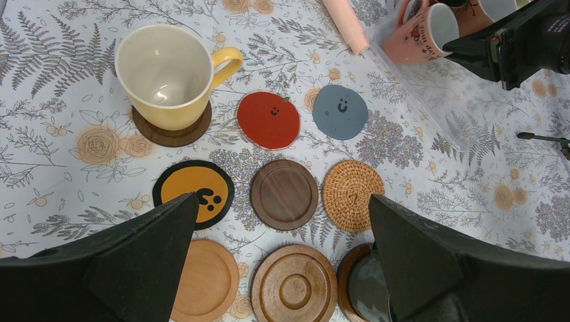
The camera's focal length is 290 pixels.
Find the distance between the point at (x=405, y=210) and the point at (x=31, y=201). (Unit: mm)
Somewhere around 355 mm.
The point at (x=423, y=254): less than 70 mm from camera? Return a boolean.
false
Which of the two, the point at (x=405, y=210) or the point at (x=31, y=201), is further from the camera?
The point at (x=31, y=201) is further away.
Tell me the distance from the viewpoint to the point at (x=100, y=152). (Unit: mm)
Around 323 mm.
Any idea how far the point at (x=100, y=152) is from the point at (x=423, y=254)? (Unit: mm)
I get 342 mm.
